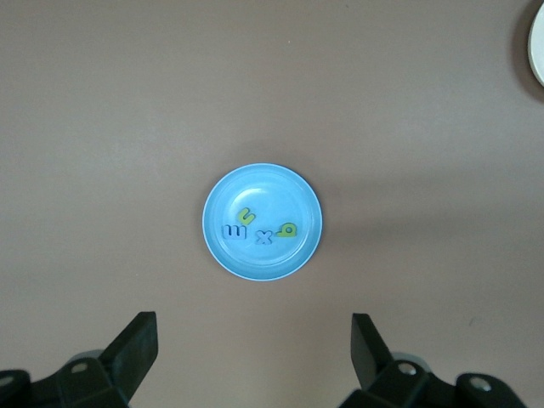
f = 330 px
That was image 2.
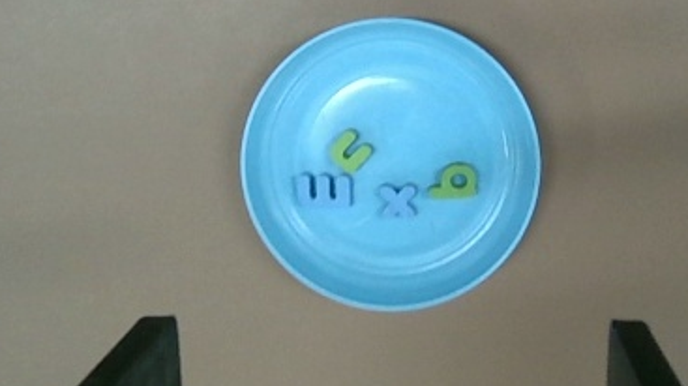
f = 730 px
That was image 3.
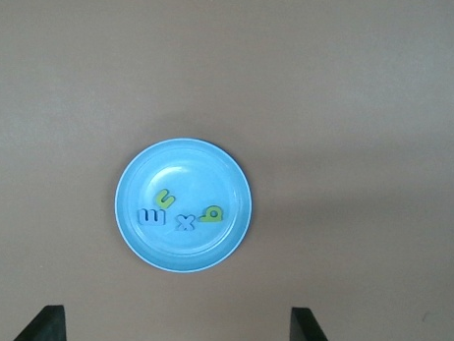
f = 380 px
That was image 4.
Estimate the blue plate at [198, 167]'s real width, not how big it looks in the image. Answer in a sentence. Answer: For the blue plate at [198, 167], the width is 20.0 centimeters.
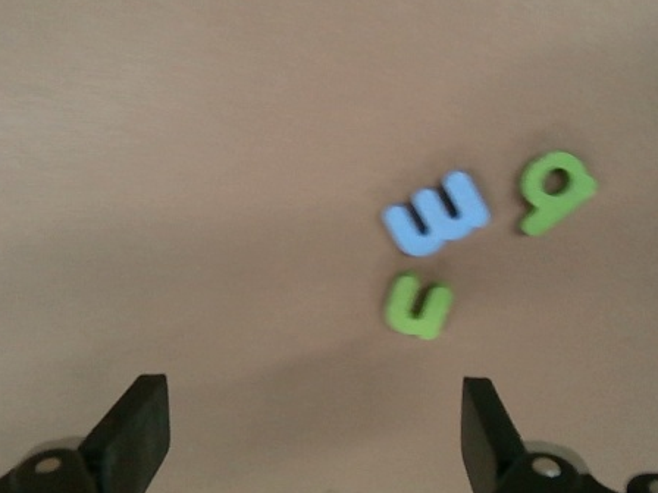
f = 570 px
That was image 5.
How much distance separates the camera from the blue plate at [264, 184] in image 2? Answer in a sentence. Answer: The z-distance from the camera to the blue plate at [264, 184] in image 2 is 56.2 centimeters.
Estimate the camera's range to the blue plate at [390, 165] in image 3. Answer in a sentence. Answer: The blue plate at [390, 165] in image 3 sits 50.6 centimeters from the camera.
